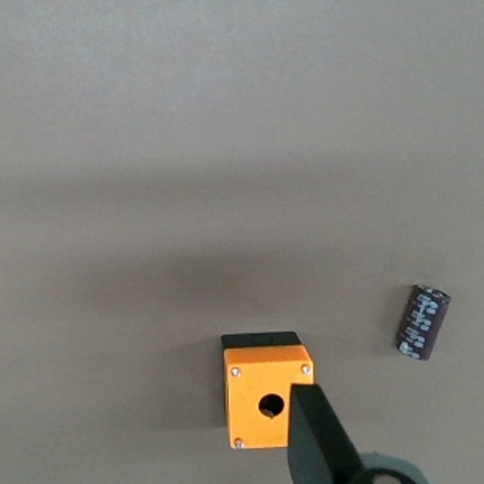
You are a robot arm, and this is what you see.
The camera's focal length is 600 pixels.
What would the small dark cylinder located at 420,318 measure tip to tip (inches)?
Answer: It's about 3 in long.
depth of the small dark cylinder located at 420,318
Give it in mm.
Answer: Looks like 539 mm.
